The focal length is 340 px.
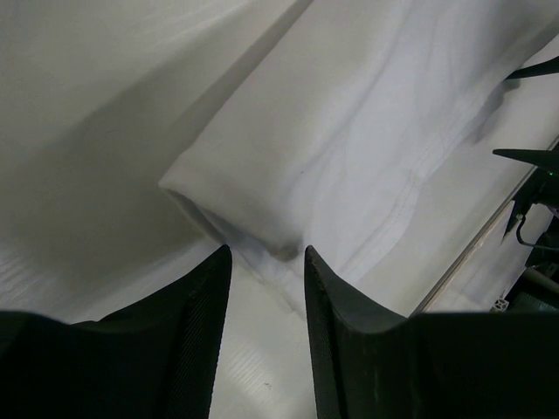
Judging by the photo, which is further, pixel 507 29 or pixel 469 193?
pixel 469 193

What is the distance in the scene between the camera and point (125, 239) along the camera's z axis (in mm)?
131

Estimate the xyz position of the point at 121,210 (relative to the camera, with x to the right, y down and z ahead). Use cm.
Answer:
(-5.8, -0.1, 12.5)

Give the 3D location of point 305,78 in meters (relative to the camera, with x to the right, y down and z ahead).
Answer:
(0.010, -0.055, 0.139)

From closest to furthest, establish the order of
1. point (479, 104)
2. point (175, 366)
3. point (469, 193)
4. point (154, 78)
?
point (175, 366) < point (154, 78) < point (479, 104) < point (469, 193)

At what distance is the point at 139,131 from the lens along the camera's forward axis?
4.61 inches

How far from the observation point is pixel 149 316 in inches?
2.92

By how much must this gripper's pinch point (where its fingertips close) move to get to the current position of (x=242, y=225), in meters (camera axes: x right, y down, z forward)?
(-0.009, -0.011, -0.009)

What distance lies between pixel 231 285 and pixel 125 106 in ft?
0.345

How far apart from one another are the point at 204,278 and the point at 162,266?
2.10 inches

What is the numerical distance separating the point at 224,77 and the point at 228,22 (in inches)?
0.73

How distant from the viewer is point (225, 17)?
4.73 inches

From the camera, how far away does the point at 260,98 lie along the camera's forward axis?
0.442ft

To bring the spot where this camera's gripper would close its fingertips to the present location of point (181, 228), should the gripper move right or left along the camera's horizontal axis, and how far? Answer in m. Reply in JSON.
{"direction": "left", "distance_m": 0.036}

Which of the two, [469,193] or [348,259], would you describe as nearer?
[348,259]

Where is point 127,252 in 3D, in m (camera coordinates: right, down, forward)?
(-0.059, 0.016, 0.134)

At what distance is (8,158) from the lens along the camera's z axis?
0.315 ft

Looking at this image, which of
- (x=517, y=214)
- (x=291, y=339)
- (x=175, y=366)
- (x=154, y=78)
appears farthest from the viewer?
(x=517, y=214)

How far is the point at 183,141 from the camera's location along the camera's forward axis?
0.130 metres

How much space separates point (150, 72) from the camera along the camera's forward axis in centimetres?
11.1

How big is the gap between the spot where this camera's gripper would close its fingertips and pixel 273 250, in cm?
1.4

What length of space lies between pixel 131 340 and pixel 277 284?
0.480 ft

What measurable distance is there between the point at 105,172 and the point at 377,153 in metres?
0.152

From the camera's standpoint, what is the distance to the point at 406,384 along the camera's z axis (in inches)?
1.45

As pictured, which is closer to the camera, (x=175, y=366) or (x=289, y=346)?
(x=175, y=366)

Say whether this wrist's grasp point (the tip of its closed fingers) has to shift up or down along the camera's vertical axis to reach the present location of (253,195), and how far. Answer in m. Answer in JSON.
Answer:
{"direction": "up", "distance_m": 0.024}

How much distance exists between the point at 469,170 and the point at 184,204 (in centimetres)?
31.5
